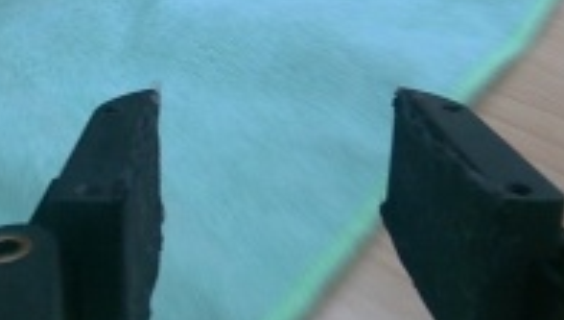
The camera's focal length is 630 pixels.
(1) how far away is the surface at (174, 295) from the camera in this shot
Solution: Approx. 17.8 cm.
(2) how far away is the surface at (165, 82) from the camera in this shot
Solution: Approx. 23.3 cm.
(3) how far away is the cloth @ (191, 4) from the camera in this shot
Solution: Approx. 26.2 cm.
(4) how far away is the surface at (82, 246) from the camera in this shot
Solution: Approx. 7.3 cm.
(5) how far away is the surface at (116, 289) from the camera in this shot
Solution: Approx. 7.5 cm.
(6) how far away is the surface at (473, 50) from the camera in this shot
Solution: Approx. 24.2 cm.
